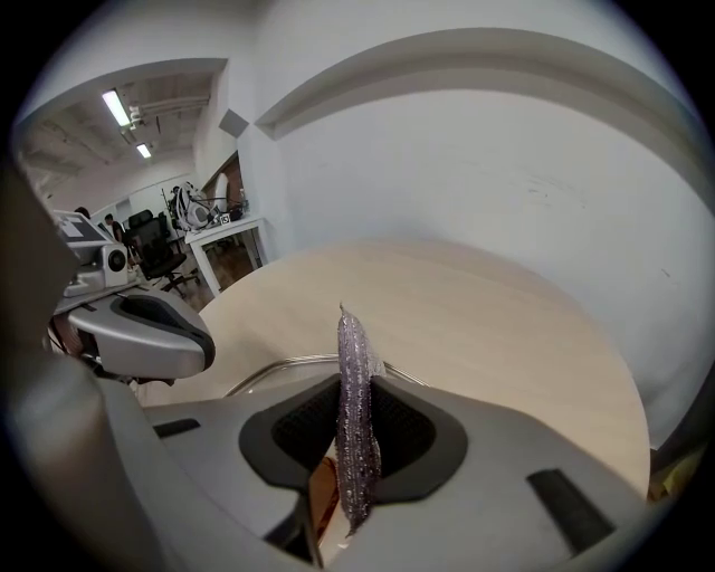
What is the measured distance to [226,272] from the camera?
1959 millimetres

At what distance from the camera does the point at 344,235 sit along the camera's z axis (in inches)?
39.01

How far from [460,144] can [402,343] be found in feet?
2.215

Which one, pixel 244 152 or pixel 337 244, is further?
pixel 244 152

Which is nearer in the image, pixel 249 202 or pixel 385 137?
pixel 385 137

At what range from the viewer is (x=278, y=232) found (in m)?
1.302

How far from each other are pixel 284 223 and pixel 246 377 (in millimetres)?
1391

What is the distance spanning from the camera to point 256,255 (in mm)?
1832

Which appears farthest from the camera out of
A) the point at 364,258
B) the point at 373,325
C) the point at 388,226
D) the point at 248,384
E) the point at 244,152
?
the point at 244,152

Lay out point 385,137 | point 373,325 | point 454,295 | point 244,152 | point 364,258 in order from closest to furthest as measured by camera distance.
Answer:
point 373,325 → point 454,295 → point 364,258 → point 385,137 → point 244,152

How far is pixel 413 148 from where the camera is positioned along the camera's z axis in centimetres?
52.7

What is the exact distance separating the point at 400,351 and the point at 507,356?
17.8 centimetres

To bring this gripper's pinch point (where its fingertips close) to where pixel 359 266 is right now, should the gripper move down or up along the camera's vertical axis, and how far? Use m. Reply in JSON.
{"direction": "up", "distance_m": 0.108}

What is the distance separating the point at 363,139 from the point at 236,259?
8.474 ft

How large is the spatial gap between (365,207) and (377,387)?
85.6cm

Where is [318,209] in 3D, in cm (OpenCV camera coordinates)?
(-26.8, -50.8, 102.2)

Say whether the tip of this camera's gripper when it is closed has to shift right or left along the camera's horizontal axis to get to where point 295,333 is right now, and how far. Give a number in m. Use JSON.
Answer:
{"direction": "left", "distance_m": 0.094}

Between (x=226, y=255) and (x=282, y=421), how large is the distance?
3418 mm

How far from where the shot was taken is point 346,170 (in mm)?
757

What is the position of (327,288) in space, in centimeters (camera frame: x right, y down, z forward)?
(-6.8, 0.3, 35.0)

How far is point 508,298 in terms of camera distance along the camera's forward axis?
32.1 centimetres

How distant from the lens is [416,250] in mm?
534

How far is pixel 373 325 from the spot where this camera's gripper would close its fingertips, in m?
0.162

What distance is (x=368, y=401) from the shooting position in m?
0.091

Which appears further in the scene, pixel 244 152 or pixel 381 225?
pixel 244 152

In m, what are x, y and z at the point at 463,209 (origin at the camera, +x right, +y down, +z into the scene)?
(0.392, -0.296, 0.546)

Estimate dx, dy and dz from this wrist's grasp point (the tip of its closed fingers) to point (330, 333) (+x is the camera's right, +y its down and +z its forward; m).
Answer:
(-0.039, 0.018, 0.145)
